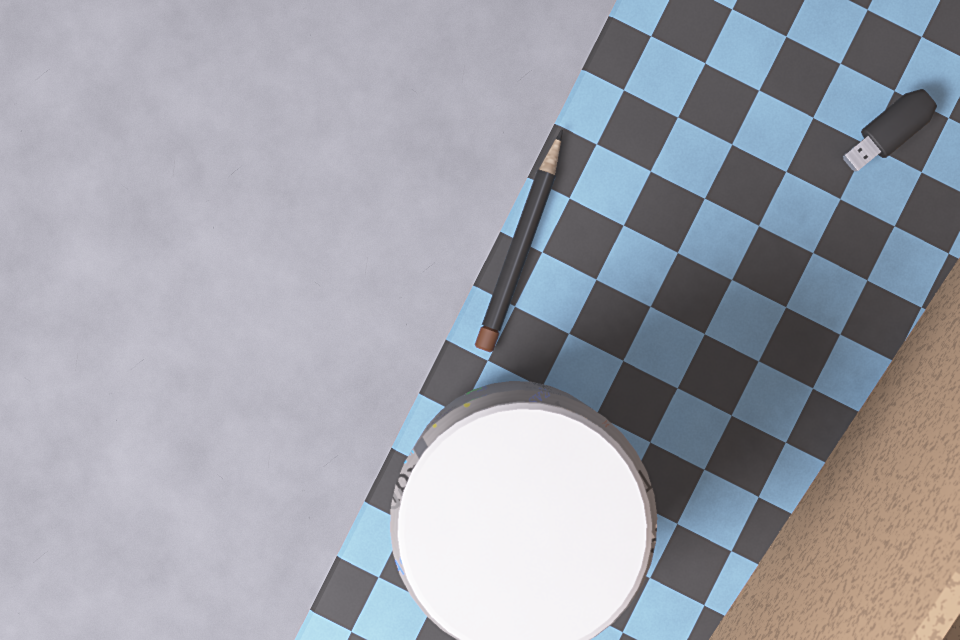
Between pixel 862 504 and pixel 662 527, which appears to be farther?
pixel 662 527

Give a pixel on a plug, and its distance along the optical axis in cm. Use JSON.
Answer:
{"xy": [892, 128], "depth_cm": 67.8}

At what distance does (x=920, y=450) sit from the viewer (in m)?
0.573

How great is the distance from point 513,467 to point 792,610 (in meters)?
0.119

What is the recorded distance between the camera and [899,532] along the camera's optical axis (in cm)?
53.9

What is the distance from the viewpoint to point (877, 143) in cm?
67.9

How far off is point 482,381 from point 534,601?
0.150 m

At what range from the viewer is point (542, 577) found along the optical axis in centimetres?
55.6

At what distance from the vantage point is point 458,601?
1.823 ft

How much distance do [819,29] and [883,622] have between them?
0.279 metres

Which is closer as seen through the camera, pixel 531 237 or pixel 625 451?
pixel 625 451

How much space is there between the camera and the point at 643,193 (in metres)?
0.690

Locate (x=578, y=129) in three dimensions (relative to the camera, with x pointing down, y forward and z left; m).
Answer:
(-0.076, 0.690, -0.039)

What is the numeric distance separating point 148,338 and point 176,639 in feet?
0.803

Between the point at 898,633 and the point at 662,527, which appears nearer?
the point at 898,633

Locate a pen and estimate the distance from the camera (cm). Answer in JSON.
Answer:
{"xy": [518, 250], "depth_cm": 68.2}

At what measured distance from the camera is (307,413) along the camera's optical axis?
140.8 centimetres

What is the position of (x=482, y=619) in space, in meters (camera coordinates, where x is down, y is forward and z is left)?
(0.096, 0.556, -0.001)

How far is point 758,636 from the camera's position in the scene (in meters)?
0.620
